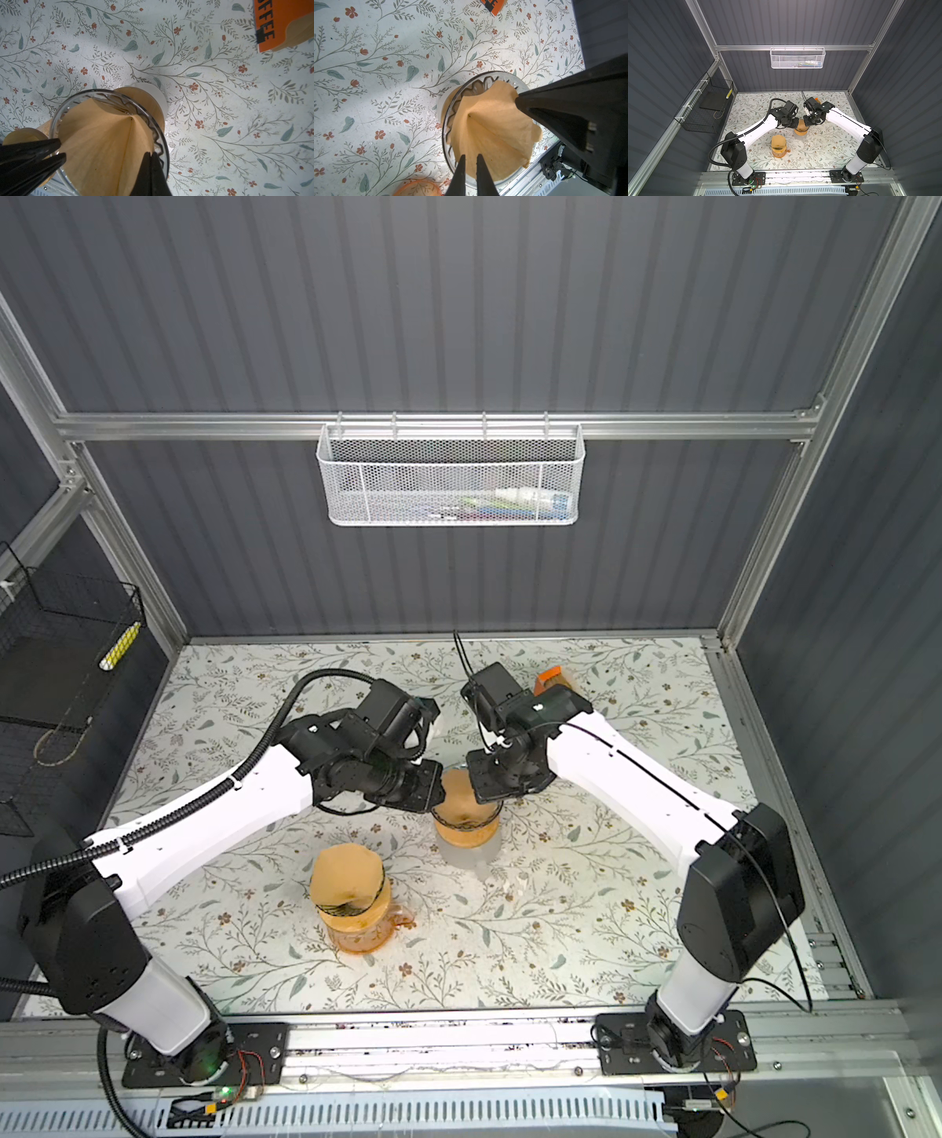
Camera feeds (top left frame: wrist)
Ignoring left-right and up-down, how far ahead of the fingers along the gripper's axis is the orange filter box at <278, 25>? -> Approx. 118 mm
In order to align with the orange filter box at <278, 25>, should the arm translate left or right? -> Right
